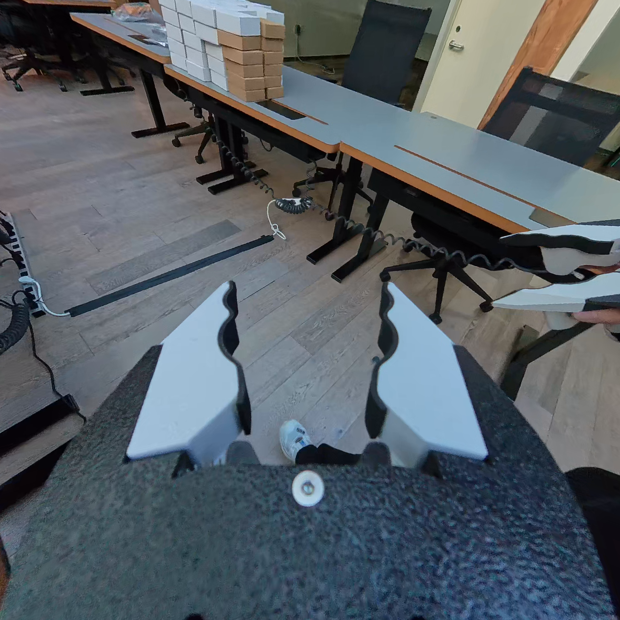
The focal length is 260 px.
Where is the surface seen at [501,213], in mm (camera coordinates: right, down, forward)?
(577, -292, 785)

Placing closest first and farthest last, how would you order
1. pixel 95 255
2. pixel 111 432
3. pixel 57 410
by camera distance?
pixel 111 432, pixel 57 410, pixel 95 255

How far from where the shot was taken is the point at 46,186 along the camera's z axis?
1836 millimetres

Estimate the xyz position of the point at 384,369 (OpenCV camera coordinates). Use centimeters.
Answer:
(2.3, 1.9, 8.2)

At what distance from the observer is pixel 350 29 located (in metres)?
4.925

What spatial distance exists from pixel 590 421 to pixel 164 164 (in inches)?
128.75

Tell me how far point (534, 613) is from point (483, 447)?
2.8cm

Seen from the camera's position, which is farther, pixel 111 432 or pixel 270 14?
pixel 270 14

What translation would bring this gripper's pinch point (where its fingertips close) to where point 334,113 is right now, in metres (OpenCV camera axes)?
(0.117, -0.927, 1.096)

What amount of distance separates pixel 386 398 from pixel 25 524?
1304 mm

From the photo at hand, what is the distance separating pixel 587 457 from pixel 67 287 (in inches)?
100.89

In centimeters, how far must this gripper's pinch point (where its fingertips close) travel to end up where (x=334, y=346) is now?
118.4

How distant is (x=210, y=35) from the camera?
115.0cm

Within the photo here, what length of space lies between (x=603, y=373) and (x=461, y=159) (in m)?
1.417

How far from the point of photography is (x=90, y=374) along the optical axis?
108.8cm

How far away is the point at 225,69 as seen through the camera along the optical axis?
1220 mm

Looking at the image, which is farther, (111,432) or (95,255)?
(95,255)

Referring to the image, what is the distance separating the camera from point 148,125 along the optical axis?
2.647 metres

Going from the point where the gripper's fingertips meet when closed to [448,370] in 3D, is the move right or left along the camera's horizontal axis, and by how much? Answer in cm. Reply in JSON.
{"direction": "right", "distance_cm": 4.3}

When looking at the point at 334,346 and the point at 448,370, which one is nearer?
the point at 448,370

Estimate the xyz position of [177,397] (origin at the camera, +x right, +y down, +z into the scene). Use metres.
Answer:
(-0.037, 0.024, 0.072)

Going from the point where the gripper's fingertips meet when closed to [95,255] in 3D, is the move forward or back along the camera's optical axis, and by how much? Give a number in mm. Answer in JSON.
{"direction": "forward", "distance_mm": 1349}

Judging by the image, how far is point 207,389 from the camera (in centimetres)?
7.5

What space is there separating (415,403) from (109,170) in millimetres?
2805

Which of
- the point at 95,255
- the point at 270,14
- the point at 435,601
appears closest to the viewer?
the point at 435,601

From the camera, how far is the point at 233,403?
70 mm

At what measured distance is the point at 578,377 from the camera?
4.497 ft
